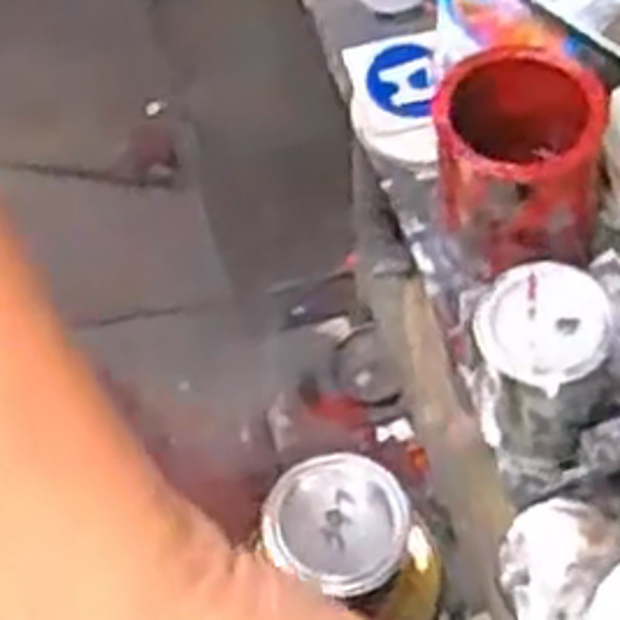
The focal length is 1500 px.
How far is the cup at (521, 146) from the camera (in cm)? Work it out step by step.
Edge pixels: (500, 45), (499, 272)
Real size: about 14.0 cm
Size in the image = sqrt((500 - 499)^2 + (272 - 45)^2) = 227 px
Distance = focal length * real size / size in the image = 1500 * 14.0 / 227 = 92.5 cm
